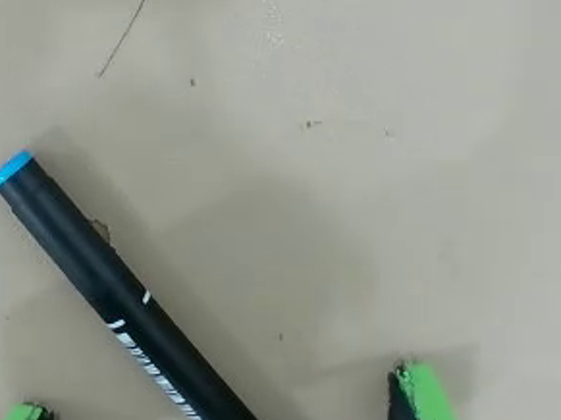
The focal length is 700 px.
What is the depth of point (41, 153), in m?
0.127
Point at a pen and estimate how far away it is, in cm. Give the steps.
Position in the image: (182, 390)
Opposite edges: (164, 392), (204, 358)
Apparent size = √((204 - 164)² + (392 - 358)²) = 52 px
Actual size ≈ 1.0 cm
Depth = focal length · actual size / apparent size = 700 · 1.0 / 52 = 13.5 cm
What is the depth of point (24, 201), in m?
0.123
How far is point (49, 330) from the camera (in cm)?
13.8
